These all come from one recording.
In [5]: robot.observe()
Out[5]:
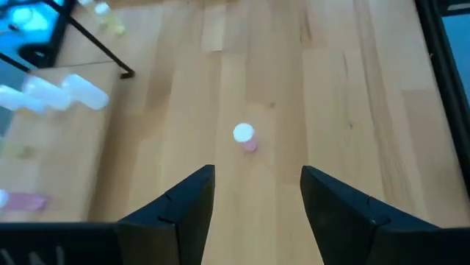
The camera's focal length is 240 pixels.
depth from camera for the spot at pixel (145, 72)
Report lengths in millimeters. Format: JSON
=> {"result_mm": 463}
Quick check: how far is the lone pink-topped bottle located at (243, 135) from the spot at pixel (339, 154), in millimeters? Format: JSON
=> {"result_mm": 142}
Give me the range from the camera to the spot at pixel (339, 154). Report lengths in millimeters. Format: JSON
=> {"result_mm": 341}
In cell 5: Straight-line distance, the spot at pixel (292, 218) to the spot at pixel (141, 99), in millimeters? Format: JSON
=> {"result_mm": 334}
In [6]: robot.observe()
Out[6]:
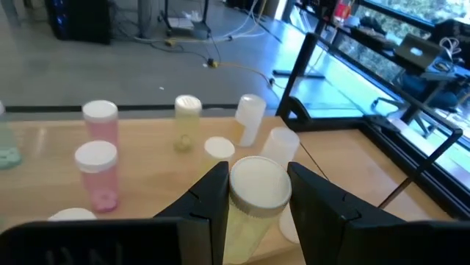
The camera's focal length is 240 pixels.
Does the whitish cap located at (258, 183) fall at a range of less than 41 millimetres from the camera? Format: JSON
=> {"result": false}
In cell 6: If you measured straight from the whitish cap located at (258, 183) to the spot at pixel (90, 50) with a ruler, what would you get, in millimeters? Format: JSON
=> {"result_mm": 2679}
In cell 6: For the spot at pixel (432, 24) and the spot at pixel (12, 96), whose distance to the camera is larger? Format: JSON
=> {"result": "spot at pixel (432, 24)"}
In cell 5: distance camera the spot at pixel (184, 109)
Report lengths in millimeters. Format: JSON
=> {"result_mm": 416}
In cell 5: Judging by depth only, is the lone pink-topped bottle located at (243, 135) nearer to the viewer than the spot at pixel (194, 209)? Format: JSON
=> {"result": false}
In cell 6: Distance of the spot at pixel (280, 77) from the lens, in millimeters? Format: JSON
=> {"result_mm": 2786}
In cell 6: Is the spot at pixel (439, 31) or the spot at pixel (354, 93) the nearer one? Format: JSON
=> {"result": "spot at pixel (439, 31)"}
